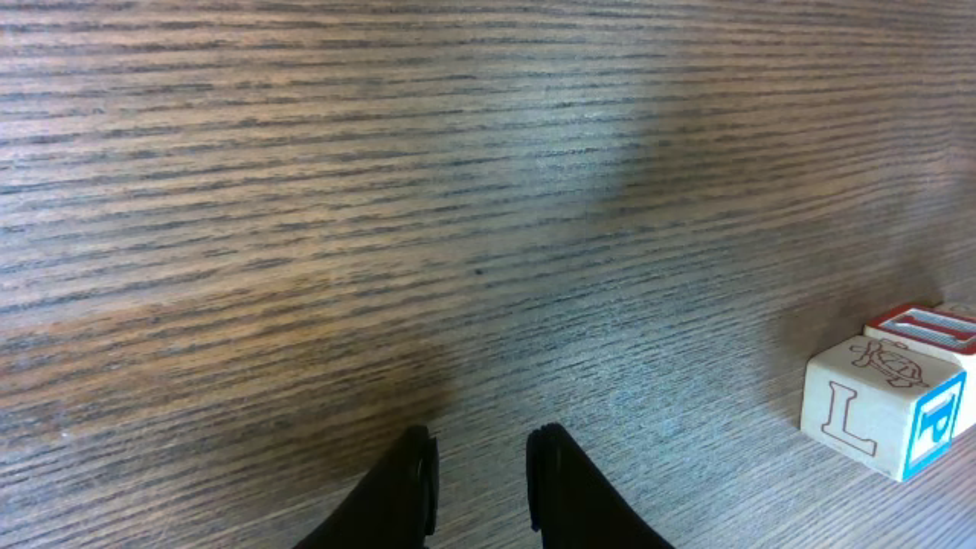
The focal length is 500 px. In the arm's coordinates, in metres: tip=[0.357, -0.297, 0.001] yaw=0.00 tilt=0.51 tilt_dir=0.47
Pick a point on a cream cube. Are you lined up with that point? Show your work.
Cream cube: pixel (882, 391)
Spot straight below the gripper: (458, 420)
Error right in the picture ~ 0.126 m
Error up in the picture ~ -0.011 m (measured parallel to the ground, though from here the point appears above the landing spot)
Picture right, in the arm's axes = (cos(yaw), sin(yaw)) = (cos(0.00), sin(0.00)) = (1.000, 0.000)
Picture up, in the arm's axes = (-sin(yaw), cos(yaw)) = (0.000, 1.000)
Move = error right * picture right + error up * picture up = 0.126 * (1.000, 0.000) + (-0.011) * (0.000, 1.000) = (0.126, -0.011) m
Goal = tip + move = (0.357, -0.297) + (0.126, -0.011) = (0.483, -0.308) m
Distance to move = sqrt(0.126**2 + (-0.011)**2) = 0.126 m
Lined up (within 0.02 m)? 0.126 >= 0.02, so no
